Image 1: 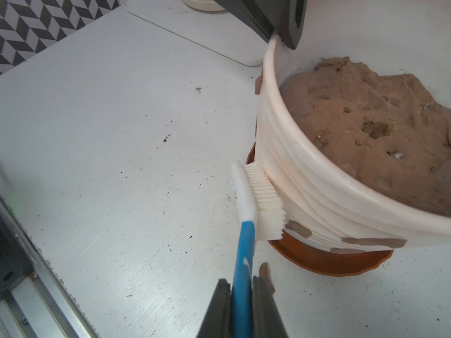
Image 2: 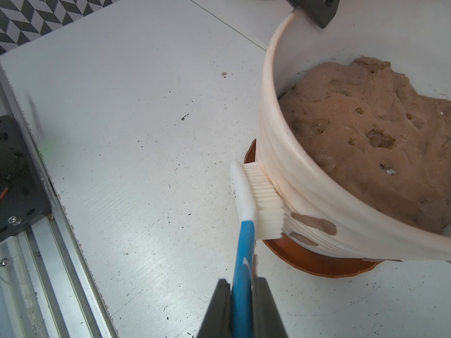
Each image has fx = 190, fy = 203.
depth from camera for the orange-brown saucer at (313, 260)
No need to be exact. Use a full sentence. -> The orange-brown saucer at (313, 260) is at a depth of 203 millimeters.
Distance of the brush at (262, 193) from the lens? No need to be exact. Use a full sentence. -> From the lens, the brush at (262, 193) is about 123 millimeters away.
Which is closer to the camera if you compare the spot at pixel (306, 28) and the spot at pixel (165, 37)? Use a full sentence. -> Between the spot at pixel (306, 28) and the spot at pixel (165, 37), the one closer to the camera is the spot at pixel (306, 28).
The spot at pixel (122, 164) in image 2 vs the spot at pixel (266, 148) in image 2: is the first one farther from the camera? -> yes
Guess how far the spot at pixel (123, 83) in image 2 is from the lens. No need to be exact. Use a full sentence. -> Measured from the camera, the spot at pixel (123, 83) in image 2 is 347 millimeters away.
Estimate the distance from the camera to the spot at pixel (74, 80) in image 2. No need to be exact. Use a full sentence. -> From the lens, the spot at pixel (74, 80) in image 2 is about 351 millimeters away.
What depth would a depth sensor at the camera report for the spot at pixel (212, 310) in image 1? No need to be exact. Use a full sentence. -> In camera coordinates, the spot at pixel (212, 310) in image 1 has a depth of 67 millimeters.
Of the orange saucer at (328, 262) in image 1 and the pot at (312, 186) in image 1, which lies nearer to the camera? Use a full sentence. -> Comparing the orange saucer at (328, 262) in image 1 and the pot at (312, 186) in image 1, the smaller distance from the camera belongs to the pot.
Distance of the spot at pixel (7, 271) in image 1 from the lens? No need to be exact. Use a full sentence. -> The distance between the lens and the spot at pixel (7, 271) in image 1 is 220 millimeters.
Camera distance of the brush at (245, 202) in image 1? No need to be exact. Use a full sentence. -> The brush at (245, 202) in image 1 has a depth from the camera of 116 millimeters.
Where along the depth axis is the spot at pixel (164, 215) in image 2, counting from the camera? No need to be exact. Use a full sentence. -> The spot at pixel (164, 215) in image 2 sits 258 millimeters from the camera.
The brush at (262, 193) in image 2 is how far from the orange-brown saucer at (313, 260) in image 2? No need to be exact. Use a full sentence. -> The orange-brown saucer at (313, 260) in image 2 and the brush at (262, 193) in image 2 sit about 132 millimeters from each other.
